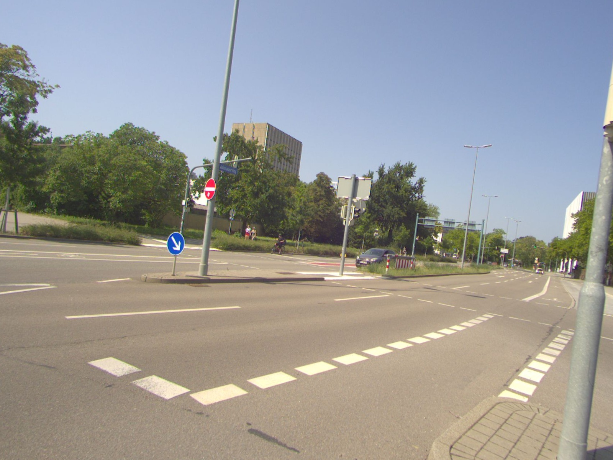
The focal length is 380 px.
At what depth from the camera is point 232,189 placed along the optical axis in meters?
42.5

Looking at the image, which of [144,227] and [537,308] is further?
[144,227]

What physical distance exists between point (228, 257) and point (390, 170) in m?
60.3

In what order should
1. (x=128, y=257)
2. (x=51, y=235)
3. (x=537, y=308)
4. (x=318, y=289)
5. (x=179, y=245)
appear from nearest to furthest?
(x=179, y=245), (x=318, y=289), (x=537, y=308), (x=128, y=257), (x=51, y=235)

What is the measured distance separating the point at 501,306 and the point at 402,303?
162 inches

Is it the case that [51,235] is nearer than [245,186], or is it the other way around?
[51,235]

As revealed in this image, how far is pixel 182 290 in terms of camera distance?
882 centimetres

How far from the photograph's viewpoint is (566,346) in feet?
24.0

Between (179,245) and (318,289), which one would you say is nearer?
(179,245)

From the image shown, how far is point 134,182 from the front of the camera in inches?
1101

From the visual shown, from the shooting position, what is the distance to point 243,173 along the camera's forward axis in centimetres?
4176

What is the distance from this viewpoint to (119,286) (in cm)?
856

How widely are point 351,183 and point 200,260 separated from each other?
26.0ft

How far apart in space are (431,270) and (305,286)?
15.1 m

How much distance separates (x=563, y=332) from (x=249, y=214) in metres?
38.6

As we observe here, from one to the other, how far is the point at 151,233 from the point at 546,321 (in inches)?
1120

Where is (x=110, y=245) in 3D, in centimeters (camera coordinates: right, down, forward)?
(-1052, 82, 2103)

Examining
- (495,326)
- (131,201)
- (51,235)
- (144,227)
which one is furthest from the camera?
(144,227)

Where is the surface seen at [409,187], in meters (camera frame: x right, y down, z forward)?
(21.27, -8.33, 76.53)

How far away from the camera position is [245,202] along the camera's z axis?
4091 cm

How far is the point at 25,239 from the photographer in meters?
18.9

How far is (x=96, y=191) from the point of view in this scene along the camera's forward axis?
30921 millimetres

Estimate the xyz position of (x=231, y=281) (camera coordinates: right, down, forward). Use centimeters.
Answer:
(-214, 144, 1102)
